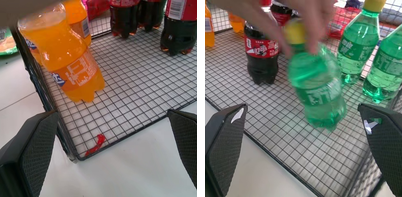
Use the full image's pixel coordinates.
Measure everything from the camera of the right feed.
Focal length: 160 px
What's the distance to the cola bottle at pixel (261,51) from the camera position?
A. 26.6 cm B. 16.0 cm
A
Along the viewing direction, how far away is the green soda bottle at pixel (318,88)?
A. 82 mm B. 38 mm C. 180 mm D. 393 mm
C
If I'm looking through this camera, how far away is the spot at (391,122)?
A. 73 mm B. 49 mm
A
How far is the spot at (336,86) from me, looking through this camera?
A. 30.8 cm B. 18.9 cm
B
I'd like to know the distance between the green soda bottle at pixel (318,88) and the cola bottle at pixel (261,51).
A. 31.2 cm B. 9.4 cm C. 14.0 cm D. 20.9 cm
C
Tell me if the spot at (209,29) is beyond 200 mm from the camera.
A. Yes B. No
A
